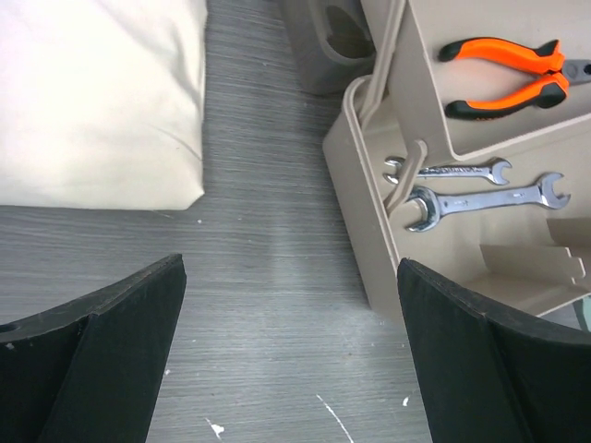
(1) If a hook dragged the large silver wrench at x=436, y=205 horizontally until it lined up with the picture's centre, would it move left or right?
Solution: Left.
(2) Relative to the small wrench at x=491, y=171, which way, right or left in the camera view, is the gripper's sideways misalignment?
Solution: Left.
